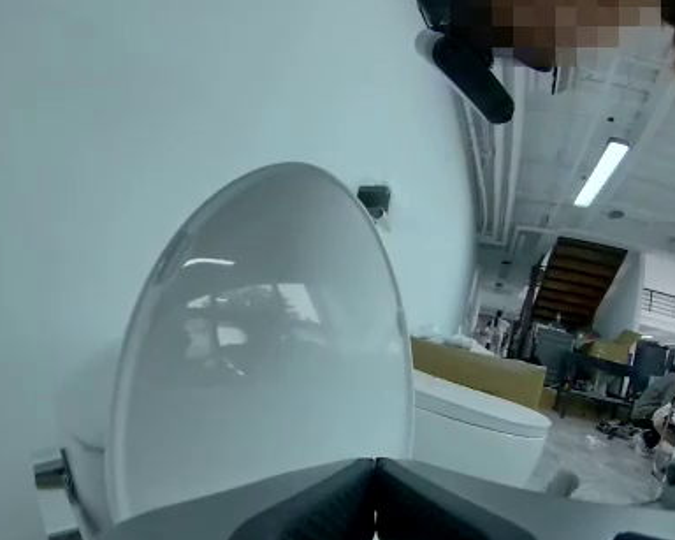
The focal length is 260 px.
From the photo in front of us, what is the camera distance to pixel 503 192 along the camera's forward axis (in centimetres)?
303.1

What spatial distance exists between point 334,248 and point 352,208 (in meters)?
0.057

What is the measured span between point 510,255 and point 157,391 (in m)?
4.847

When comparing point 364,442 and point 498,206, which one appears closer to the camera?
point 364,442

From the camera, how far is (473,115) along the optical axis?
6.950 ft

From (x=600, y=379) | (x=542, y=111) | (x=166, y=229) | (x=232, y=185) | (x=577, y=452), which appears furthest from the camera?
(x=600, y=379)

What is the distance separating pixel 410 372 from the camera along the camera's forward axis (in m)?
0.360

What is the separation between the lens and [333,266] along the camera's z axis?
0.931 feet

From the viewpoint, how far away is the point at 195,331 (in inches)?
6.04

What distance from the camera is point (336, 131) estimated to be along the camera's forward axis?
788 mm

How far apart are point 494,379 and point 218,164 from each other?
1.477 m

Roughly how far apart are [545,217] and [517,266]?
3.005 feet

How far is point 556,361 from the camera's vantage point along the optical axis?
9.240ft

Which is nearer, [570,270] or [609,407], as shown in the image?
[609,407]

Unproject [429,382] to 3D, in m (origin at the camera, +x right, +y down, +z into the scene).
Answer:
(0.403, 0.487, 1.051)

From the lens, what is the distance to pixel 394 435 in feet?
1.058

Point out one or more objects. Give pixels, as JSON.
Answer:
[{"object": "lid", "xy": [259, 350]}]

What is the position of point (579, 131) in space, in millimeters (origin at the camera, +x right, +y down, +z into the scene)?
(2326, -1549, 2009)
